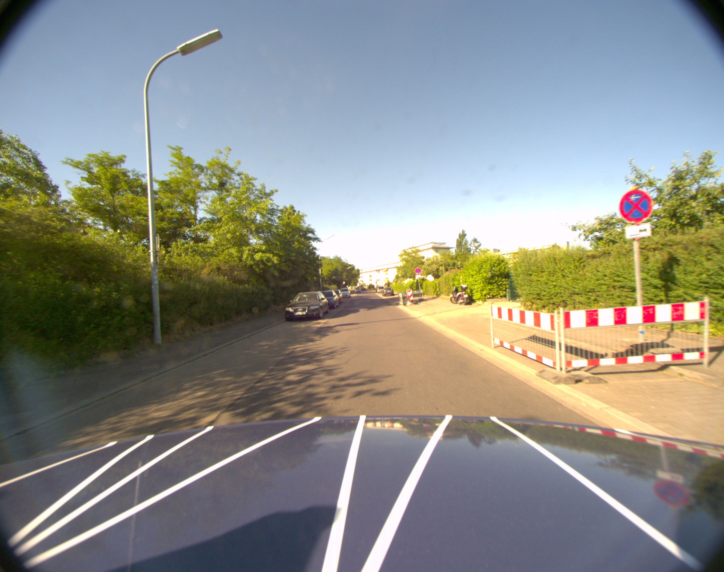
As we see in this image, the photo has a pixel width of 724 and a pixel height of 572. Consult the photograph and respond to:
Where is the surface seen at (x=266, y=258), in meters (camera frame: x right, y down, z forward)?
(-5.67, -1.78, 14.85)

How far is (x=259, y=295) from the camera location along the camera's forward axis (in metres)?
14.9

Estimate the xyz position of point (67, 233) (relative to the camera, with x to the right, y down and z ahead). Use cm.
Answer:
(-717, -135, 616)

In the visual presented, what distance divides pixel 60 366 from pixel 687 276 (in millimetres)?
13025

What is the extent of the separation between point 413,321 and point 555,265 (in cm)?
551

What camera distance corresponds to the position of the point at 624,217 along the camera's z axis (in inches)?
172

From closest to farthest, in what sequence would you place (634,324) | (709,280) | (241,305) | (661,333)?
(634,324) < (709,280) < (661,333) < (241,305)

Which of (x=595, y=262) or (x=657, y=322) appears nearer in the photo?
(x=657, y=322)

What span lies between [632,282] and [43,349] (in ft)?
43.0

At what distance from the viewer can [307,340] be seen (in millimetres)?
8487

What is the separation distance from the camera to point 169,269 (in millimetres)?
9799

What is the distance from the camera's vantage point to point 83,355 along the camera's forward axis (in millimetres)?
5599

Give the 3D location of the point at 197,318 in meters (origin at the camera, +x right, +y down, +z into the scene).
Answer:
(-5.91, 1.05, 9.04)

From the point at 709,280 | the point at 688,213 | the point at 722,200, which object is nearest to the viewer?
the point at 709,280

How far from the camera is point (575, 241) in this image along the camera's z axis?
8040 mm

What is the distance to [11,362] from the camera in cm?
457

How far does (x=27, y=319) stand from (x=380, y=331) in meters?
8.23

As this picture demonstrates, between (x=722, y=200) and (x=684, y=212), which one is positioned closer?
(x=684, y=212)

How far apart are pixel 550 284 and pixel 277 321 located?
12371mm

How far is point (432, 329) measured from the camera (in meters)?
9.17

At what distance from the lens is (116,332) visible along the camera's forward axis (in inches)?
252

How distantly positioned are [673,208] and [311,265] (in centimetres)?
2306
